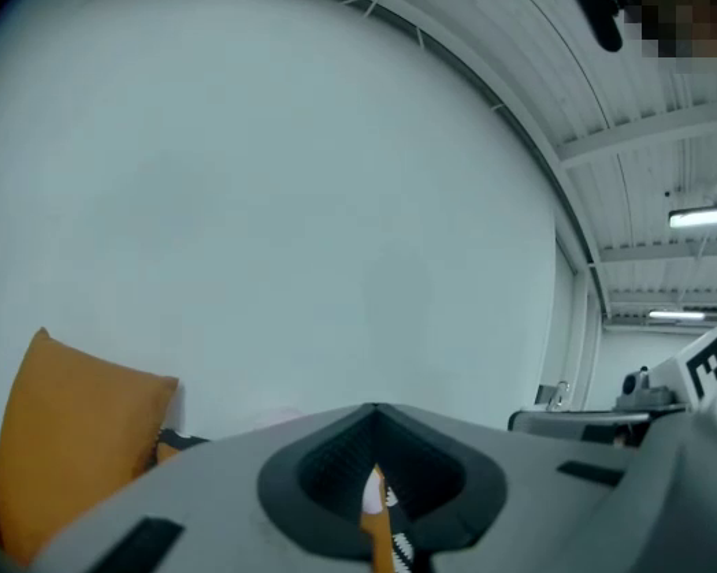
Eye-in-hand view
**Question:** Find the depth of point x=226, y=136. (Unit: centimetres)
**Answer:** 45.1 centimetres

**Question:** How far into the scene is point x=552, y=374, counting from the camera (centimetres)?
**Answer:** 137.4 centimetres

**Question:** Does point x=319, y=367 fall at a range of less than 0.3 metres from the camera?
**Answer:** no

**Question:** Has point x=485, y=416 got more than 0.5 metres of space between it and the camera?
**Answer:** yes

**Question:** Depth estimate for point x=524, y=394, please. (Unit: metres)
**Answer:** 0.908 metres

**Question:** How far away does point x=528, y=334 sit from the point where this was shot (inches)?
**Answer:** 35.5 inches

